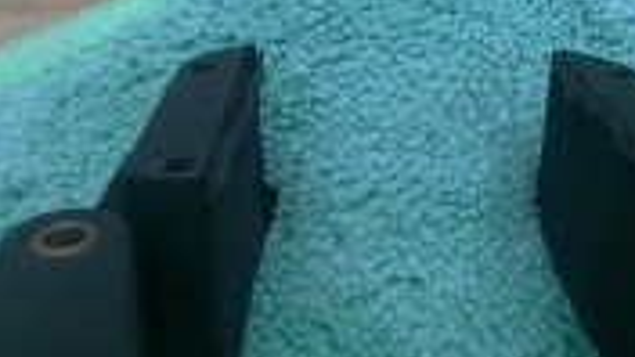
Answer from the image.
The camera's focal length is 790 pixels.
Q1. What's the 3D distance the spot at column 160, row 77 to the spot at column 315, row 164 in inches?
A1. ~0.9 in

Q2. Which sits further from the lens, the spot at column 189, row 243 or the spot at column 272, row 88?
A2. The spot at column 272, row 88 is the more distant one.

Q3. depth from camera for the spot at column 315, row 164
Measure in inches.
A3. Somewhere near 4.0 in.

